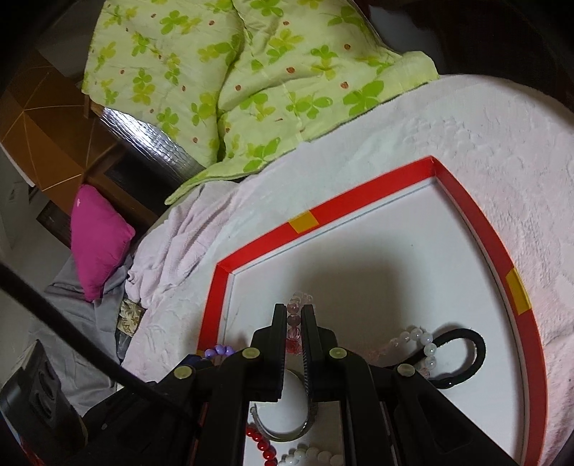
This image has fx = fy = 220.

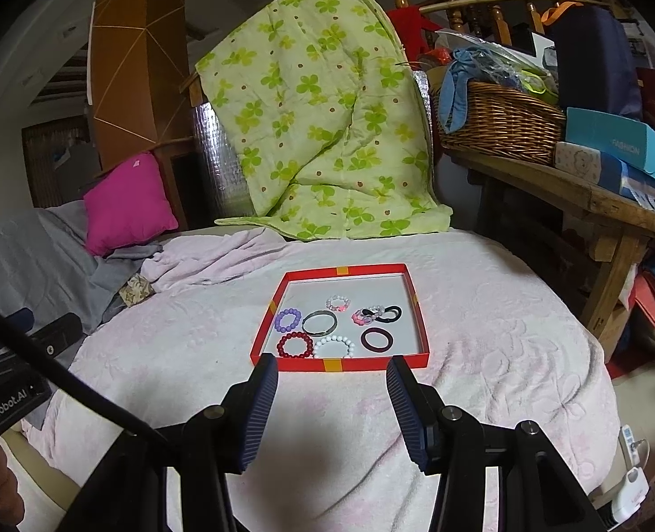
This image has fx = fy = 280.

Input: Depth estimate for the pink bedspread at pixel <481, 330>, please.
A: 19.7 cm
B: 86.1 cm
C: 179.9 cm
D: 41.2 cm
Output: D
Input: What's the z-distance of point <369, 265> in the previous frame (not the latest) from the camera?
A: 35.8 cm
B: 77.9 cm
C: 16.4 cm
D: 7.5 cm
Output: C
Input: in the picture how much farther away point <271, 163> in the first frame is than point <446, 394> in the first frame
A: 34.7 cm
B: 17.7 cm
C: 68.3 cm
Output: A
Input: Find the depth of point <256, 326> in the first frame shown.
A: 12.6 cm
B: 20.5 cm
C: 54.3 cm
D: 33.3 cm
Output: B
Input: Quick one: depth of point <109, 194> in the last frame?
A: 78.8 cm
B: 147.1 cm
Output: A
